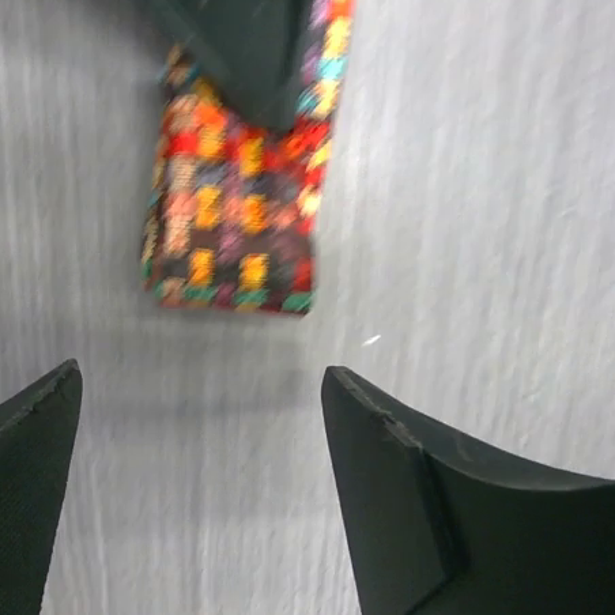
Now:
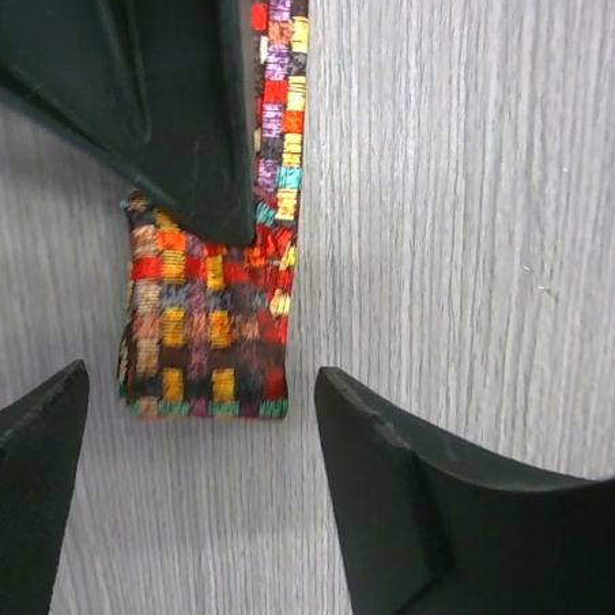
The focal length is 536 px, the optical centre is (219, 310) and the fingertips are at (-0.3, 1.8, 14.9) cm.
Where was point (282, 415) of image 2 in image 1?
[305, 311]
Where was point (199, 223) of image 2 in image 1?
[244, 98]
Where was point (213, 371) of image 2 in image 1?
[242, 258]
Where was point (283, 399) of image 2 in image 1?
[310, 292]
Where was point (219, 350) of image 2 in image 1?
[251, 235]
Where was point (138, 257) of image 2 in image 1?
[173, 132]
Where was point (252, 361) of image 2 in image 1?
[282, 250]
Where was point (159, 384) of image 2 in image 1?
[187, 266]
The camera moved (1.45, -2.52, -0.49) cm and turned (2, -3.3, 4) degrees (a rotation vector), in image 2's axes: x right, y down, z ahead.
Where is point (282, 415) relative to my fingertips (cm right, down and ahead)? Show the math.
Match in image 1: (305, 311)
Lens distortion: small
Without the rotation = (305, 311) rotated by (-2, 3.3, -4) degrees = (338, 323)
Parallax in y = 323 − 415 = -92 px
Pixels from centre = 323 − 310 = 13 px
Depth = (focal length × move down − pixels from centre × move ahead) ÷ parallax = (536 × (-2.52) − 13 × (-0.49)) ÷ (-92) = (-1350.72 − (-6.37)) ÷ (-92) = -1344.35 ÷ (-92) = 14.6 cm
Right of the camera = (x − centre x) × depth ÷ focal length = (282 − 219) × 14.6 ÷ 536 = 1.7 cm
Down from the camera = (y − centre y) × depth ÷ focal length = (415 − 310) × 14.6 ÷ 536 = 2.9 cm
From the fingertips = (right, down, depth) − fingertips = (1.7, 2.9, 14.6) − (-0.3, 1.8, 14.9) = (2.0, 1.1, -0.3) cm
Between the fingers? maybe
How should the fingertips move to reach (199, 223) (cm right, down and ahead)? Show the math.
Match in image 1: (244, 98)
Lens distortion: small
Without the rotation = (244, 98) rotated by (-2, 3.3, -4) degrees = (260, 116)
Parallax in y = 116 − 223 = -107 px
Pixels from centre = 116 − 310 = -194 px
Depth = (focal length × move down − pixels from centre × move ahead) ÷ parallax = (536 × (-2.52) − (-194) × (-0.49)) ÷ (-107) = (-1350.72 − 95.06) ÷ (-107) = -1445.78 ÷ (-107) = 13.5 cm
Right of the camera = (x − centre x) × depth ÷ focal length = (199 − 219) × 13.5 ÷ 536 = -0.5 cm
Down from the camera = (y − centre y) × depth ÷ focal length = (223 − 310) × 13.5 ÷ 536 = -2.2 cm
From the fingertips = (right, down, depth) − fingertips = (-0.5, -2.2, 13.5) − (-0.3, 1.8, 14.9) = (-0.2, -4.0, -1.4) cm
Between the fingers? no
